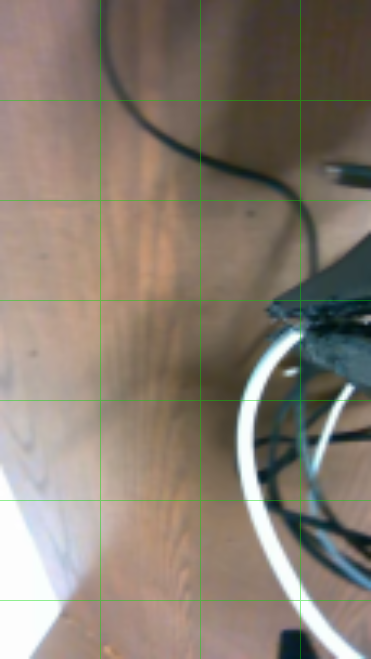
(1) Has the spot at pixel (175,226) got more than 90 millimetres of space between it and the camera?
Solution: Yes.
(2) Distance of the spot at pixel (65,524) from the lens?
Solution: 524 millimetres.
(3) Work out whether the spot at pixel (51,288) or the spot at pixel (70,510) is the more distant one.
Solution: The spot at pixel (70,510).
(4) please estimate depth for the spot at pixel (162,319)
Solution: 255 millimetres.
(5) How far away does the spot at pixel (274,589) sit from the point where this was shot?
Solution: 348 millimetres.
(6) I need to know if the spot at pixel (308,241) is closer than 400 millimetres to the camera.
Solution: Yes.
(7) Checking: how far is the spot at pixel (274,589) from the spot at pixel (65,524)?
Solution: 334 millimetres.
